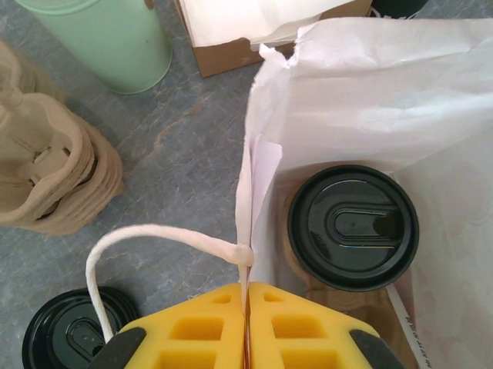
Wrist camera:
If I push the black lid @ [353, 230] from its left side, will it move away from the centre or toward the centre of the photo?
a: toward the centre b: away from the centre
b
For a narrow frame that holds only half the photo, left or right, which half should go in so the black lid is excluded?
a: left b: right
a
